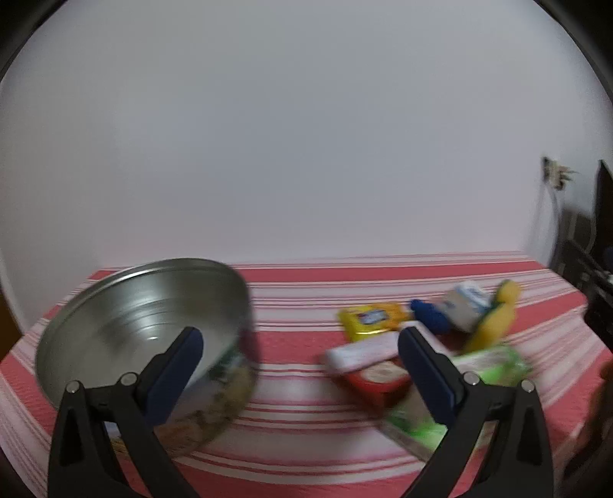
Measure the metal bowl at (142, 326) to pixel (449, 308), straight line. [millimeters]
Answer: Roughly 417 mm in a straight line.
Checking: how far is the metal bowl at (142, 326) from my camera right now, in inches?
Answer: It's about 10.6 in away.
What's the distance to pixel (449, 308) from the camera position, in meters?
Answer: Roughly 0.250 m.
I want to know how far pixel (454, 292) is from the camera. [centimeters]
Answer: Around 25.8 cm.
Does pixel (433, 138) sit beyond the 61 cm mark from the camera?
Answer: No.
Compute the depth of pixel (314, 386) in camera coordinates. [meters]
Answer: I'd say 0.214 m.
